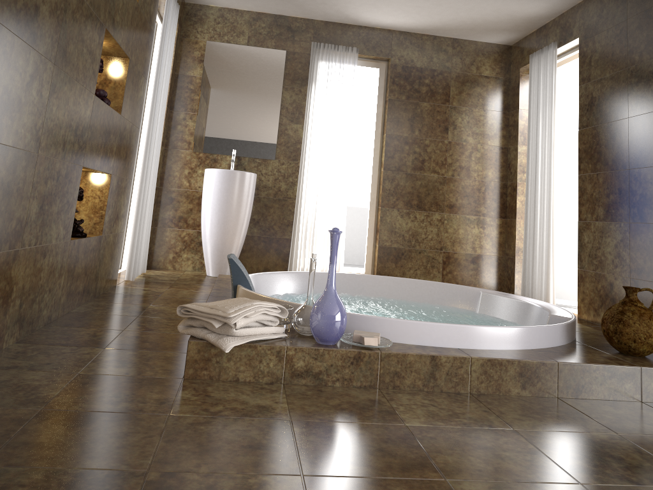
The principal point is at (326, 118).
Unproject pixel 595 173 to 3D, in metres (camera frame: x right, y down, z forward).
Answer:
(2.00, 0.41, 4.10)

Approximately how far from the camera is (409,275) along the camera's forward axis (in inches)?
205

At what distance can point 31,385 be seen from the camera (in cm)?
165

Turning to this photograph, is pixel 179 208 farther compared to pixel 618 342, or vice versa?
pixel 179 208

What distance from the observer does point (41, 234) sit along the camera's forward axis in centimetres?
224

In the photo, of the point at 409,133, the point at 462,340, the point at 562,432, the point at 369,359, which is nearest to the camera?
the point at 562,432

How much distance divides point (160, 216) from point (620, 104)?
386 cm

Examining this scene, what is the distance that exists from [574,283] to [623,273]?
140 cm

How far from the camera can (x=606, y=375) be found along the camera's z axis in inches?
80.4

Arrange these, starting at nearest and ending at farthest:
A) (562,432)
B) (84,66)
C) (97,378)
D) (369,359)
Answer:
(562,432) < (97,378) < (369,359) < (84,66)

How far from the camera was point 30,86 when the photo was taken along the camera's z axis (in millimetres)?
1984

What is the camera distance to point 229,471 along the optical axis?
1.21 metres

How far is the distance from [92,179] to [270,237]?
2155 mm

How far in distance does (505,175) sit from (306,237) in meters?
2.08

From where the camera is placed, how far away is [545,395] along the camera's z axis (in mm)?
1998

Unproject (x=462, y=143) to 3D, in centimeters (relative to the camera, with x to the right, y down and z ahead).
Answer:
(135, 25, 549)

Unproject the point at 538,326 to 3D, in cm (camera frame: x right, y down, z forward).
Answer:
(87, 85, 225)

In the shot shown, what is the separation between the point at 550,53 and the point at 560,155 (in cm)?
103

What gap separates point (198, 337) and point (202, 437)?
1.73 ft

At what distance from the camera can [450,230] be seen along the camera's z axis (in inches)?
210

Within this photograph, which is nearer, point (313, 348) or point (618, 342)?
point (313, 348)

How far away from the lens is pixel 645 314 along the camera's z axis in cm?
223

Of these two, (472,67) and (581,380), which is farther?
(472,67)
